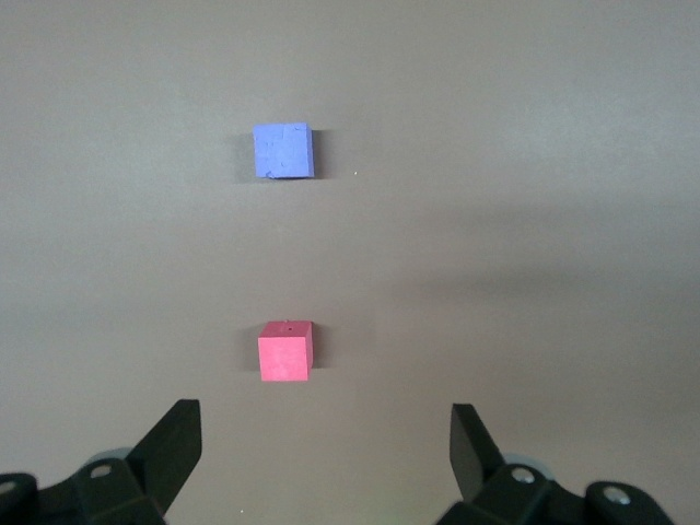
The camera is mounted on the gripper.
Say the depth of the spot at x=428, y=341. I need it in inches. 23.0 in
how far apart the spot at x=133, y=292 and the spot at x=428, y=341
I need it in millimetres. 407 mm
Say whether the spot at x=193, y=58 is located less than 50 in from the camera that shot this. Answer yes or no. yes
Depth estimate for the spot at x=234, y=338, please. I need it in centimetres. 58.6 cm
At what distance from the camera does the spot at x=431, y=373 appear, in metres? 0.592 m
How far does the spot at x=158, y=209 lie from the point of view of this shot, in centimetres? 55.2 cm
